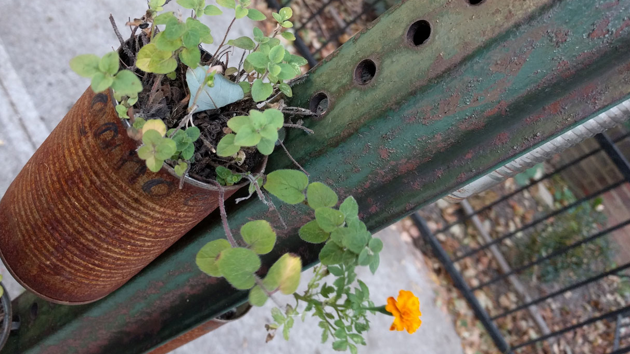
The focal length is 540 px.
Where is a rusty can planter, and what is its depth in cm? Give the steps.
Location: (92, 209)
Edge pixels: (7, 265), (168, 166)
Apparent size = sqrt((168 - 7)^2 + (265 - 166)^2) = 189 px
Real size: about 9.7 cm
Depth = focal length * real size / apparent size = 540 * 9.7 / 189 = 27.7 cm
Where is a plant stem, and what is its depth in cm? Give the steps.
Location: (225, 220)
Edge pixels: (219, 186), (233, 247)
Apparent size = sqrt((233 - 219)^2 + (247 - 186)^2) = 63 px
Real size: about 2.9 cm
Depth = focal length * real size / apparent size = 540 * 2.9 / 63 = 24.9 cm
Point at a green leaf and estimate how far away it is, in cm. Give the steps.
Location: (287, 185)
Edge pixels: (266, 180), (304, 189)
Apparent size = sqrt((304 - 266)^2 + (189 - 180)^2) = 39 px
Real size: about 1.9 cm
Depth = focal length * real size / apparent size = 540 * 1.9 / 39 = 26.3 cm
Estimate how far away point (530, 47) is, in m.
0.23
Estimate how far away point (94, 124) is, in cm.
25.8
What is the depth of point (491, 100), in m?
0.24
